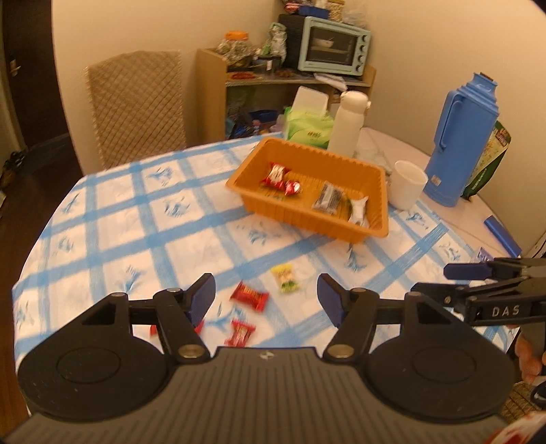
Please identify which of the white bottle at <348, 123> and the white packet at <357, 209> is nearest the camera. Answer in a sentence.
The white packet is in front.
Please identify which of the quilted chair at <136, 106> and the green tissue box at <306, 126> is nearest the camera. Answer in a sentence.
The green tissue box is in front.
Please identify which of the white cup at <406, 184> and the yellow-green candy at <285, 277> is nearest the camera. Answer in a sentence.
The yellow-green candy is in front.
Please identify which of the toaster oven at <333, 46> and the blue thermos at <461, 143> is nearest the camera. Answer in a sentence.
The blue thermos is in front.
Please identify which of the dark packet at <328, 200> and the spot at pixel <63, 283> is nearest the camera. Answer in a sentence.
The spot at pixel <63, 283> is in front.
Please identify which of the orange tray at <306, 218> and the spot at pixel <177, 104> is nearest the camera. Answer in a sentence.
The orange tray at <306, 218> is in front.
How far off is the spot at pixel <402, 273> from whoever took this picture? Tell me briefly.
About 0.388m from the camera.
